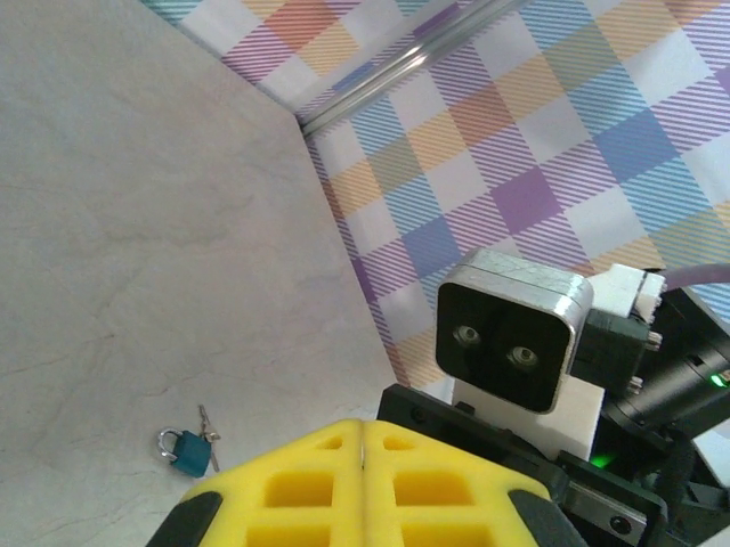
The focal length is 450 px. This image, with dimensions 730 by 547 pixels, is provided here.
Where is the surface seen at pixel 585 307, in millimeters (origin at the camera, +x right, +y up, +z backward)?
(64, -9, -126)

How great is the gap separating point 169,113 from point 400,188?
456 millimetres

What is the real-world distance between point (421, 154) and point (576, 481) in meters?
0.74

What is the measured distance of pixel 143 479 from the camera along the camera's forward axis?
28.0 centimetres

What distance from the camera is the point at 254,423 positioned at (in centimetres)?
38.9

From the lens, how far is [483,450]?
15.4 cm

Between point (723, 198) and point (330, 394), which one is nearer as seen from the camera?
point (330, 394)

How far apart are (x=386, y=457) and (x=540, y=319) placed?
7.1 centimetres

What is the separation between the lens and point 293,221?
636mm

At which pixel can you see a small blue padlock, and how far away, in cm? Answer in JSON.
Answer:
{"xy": [191, 452], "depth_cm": 30.6}

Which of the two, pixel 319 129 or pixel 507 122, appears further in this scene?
pixel 319 129

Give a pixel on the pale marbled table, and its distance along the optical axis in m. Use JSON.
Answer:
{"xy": [138, 228], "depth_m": 0.371}

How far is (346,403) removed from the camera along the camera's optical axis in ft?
1.77

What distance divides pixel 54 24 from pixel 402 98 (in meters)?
0.59

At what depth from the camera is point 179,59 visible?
0.56 m

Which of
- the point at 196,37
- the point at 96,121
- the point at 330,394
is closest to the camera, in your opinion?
the point at 96,121

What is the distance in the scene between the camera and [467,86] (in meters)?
0.80

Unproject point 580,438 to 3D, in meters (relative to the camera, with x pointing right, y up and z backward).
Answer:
(0.076, -0.056, -0.153)

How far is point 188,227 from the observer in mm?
429
